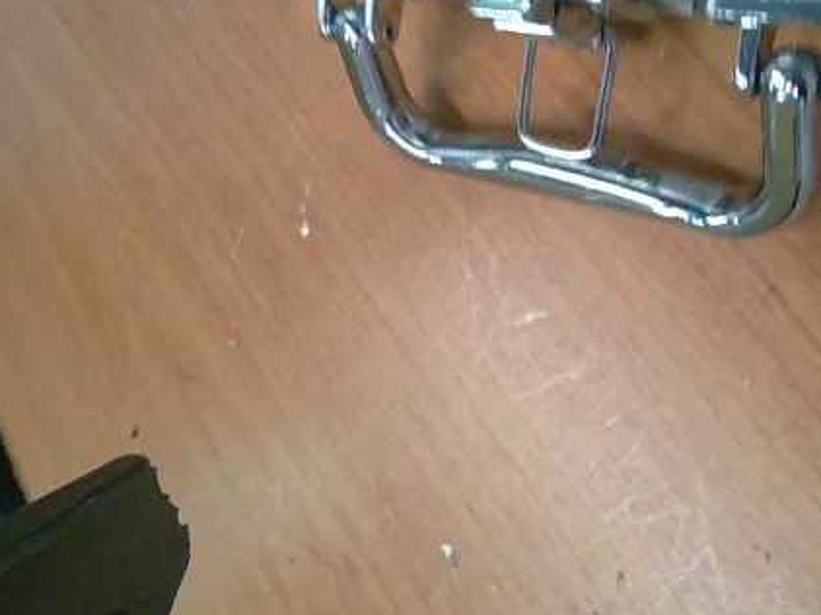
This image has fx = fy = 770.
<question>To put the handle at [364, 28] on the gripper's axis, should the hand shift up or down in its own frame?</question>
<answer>Up</answer>
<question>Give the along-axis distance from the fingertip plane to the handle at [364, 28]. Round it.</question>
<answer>Around 9 centimetres</answer>
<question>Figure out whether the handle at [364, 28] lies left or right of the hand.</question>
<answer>Left</answer>
